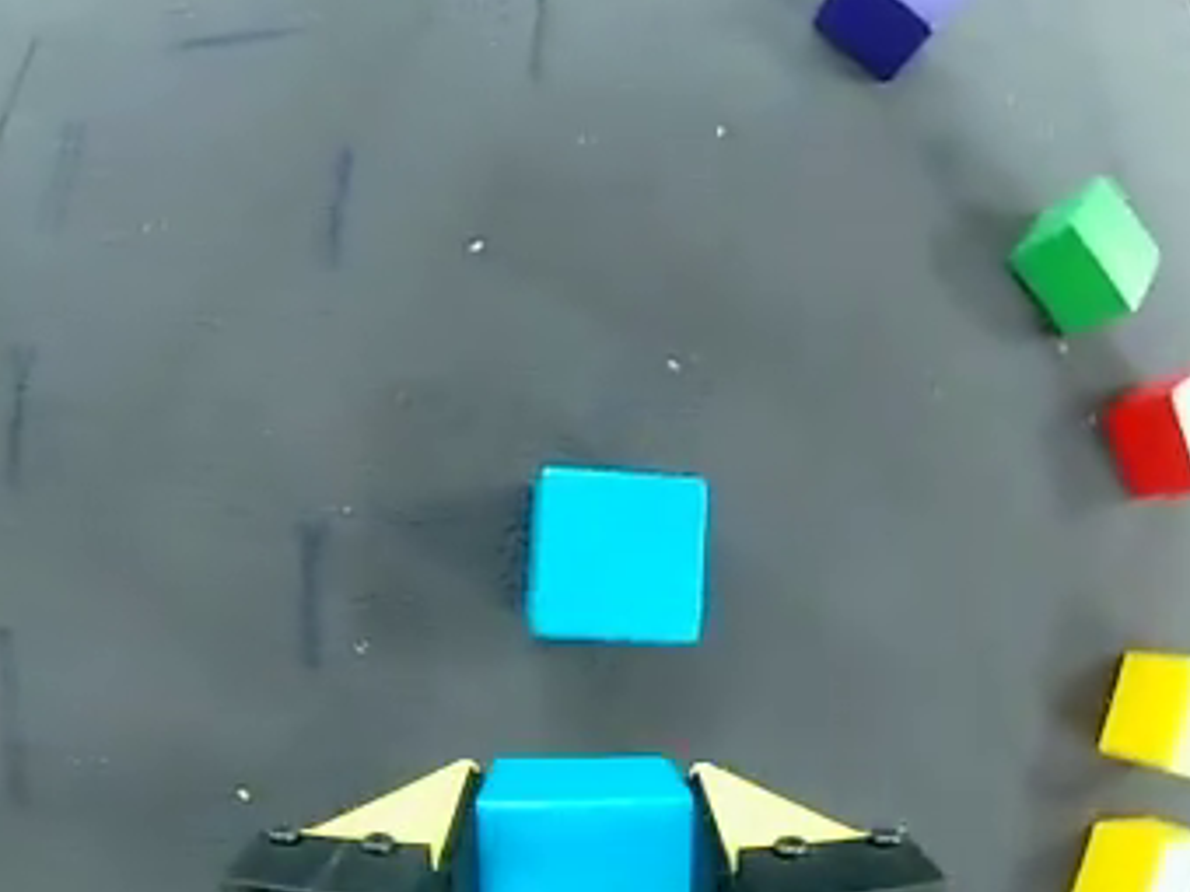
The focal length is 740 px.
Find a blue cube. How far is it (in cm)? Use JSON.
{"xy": [614, 575], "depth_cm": 12.9}
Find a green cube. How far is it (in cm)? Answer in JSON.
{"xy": [1083, 260], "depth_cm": 15.7}
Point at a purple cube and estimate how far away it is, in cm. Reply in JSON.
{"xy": [887, 5], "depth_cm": 15.6}
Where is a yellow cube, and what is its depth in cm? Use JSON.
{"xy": [1167, 722], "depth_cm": 14.8}
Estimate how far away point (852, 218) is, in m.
0.18
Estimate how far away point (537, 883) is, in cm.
9.1
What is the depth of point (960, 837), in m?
0.16
